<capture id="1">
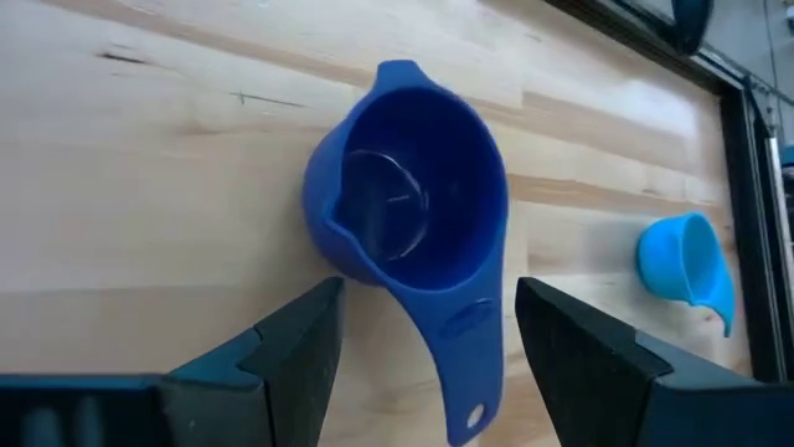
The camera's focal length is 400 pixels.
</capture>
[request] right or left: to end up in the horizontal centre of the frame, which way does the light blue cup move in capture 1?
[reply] Left.
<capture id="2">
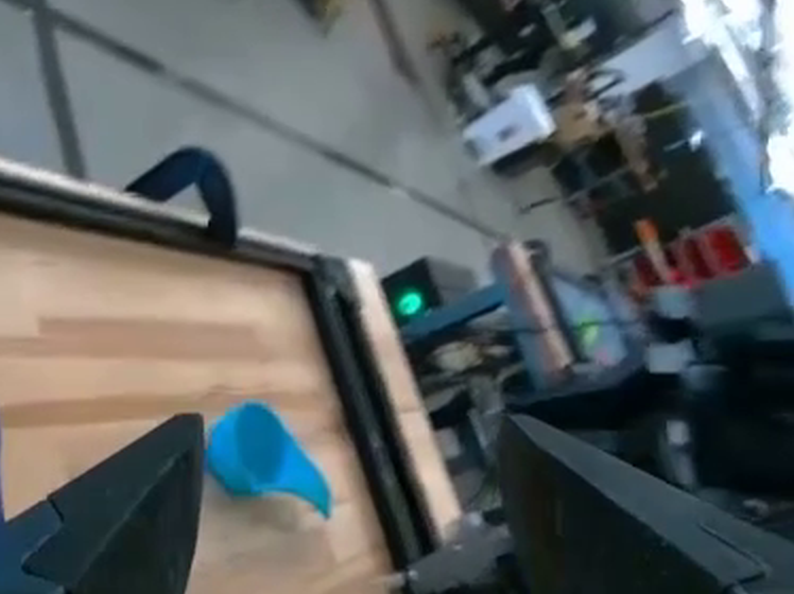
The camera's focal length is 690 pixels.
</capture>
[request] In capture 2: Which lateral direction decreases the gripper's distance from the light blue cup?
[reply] Left.
